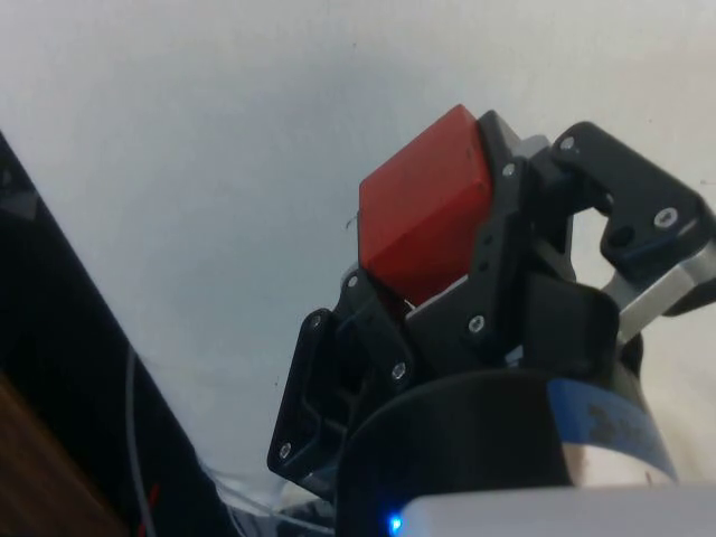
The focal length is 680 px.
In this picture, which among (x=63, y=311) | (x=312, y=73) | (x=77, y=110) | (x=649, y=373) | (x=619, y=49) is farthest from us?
(x=63, y=311)

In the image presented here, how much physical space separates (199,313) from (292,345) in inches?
3.26

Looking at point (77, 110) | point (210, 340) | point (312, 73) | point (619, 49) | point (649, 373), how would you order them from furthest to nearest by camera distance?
1. point (210, 340)
2. point (649, 373)
3. point (77, 110)
4. point (312, 73)
5. point (619, 49)

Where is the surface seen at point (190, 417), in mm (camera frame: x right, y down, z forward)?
(-170, 138, 685)

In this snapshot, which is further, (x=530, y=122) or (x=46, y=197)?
(x=46, y=197)

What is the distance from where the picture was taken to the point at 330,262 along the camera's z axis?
0.514 metres

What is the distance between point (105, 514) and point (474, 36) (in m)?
0.828

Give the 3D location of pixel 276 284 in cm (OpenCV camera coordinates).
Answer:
(-6.6, 0.3, 53.8)

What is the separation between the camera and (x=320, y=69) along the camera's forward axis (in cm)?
40.4

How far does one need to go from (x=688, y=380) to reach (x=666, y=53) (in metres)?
0.293

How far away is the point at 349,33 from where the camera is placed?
0.386m

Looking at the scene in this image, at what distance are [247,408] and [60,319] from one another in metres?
0.817

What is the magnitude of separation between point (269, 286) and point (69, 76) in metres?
0.204

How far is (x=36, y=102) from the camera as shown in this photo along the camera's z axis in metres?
0.444

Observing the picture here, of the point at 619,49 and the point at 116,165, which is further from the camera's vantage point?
the point at 116,165

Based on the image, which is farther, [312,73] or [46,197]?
[46,197]

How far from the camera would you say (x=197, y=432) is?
70.2 centimetres

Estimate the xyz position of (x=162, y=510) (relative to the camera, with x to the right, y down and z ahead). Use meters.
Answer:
(-0.299, 0.348, 1.038)

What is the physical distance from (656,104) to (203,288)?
0.352 meters

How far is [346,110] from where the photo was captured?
421 mm

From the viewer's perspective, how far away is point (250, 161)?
1.498ft

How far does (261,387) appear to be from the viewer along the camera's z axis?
638 millimetres

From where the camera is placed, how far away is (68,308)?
1.338 metres
